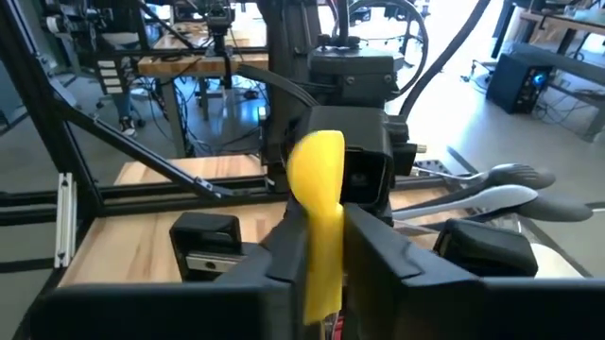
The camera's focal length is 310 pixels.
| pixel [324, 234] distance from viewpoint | 9.5 centimetres. |
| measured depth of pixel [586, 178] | 219.9 centimetres. |
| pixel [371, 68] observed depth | 19.3 centimetres. |
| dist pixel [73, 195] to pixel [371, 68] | 54.8 centimetres. |
